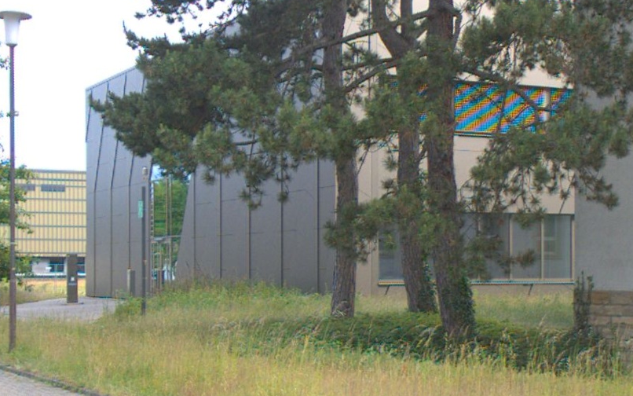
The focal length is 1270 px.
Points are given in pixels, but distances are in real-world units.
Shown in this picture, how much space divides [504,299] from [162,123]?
15.7 metres

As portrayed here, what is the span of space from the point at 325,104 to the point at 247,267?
75.5 ft

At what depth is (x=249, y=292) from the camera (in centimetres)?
3744

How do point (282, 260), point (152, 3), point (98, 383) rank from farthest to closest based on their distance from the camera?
point (282, 260) > point (152, 3) > point (98, 383)

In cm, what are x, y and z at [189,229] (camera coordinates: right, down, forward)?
(-501, 121, 5025)

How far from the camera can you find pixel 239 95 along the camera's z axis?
21350mm

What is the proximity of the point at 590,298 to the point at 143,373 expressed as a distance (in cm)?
1468

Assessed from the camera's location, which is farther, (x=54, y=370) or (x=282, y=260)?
(x=282, y=260)

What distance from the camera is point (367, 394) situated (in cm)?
1216

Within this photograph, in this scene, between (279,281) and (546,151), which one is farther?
(279,281)

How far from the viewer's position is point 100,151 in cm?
6143

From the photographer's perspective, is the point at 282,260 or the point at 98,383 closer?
the point at 98,383

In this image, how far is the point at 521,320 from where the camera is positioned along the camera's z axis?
30494 millimetres

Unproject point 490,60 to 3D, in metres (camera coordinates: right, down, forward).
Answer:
(2.83, -2.12, 20.74)

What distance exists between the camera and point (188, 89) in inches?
903

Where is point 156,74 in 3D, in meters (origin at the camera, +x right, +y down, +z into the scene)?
(-2.83, -2.07, 22.59)

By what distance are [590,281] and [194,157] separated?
1045cm

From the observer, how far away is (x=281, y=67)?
26928 mm

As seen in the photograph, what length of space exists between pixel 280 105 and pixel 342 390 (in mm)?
10106

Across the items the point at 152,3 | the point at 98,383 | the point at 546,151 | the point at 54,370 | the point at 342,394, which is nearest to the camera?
the point at 342,394

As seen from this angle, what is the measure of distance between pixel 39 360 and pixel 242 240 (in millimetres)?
26305

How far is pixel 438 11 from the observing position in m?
25.8

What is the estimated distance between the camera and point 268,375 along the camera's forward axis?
42.8 feet
